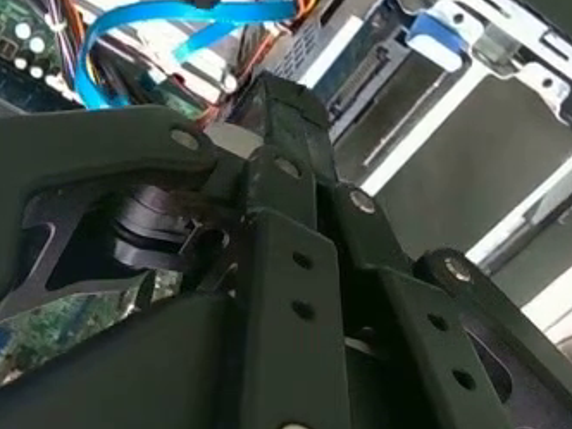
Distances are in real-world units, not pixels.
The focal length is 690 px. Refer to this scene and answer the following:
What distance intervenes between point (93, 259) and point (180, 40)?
0.223 m

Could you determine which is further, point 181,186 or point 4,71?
point 4,71

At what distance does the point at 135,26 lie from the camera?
0.311 m

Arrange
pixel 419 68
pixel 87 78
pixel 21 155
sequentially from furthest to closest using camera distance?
pixel 419 68
pixel 87 78
pixel 21 155

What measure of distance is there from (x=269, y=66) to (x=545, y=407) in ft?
0.645

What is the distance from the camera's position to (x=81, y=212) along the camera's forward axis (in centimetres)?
9.7

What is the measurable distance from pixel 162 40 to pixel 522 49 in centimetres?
15.8

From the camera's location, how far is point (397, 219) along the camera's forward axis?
339 mm

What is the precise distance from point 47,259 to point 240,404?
43mm

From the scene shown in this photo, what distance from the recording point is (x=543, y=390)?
106 mm

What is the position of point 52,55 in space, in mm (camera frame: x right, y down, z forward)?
(-123, -84, 348)

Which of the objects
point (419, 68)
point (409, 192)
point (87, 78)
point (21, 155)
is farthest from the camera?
point (409, 192)

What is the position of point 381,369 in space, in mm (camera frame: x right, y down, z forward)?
(12, 20, 93)

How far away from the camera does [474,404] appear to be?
0.084m

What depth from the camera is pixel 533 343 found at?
11.1cm

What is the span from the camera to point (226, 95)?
0.299 m

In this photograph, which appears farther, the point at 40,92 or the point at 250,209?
the point at 40,92

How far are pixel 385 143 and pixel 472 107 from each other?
0.112 metres

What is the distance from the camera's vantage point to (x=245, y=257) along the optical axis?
0.091 metres

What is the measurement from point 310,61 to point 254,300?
153 millimetres

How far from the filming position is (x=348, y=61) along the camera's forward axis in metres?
0.222

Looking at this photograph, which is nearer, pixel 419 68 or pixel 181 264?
pixel 181 264

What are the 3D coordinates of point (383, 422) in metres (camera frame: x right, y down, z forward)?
(0.011, 0.025, 0.085)
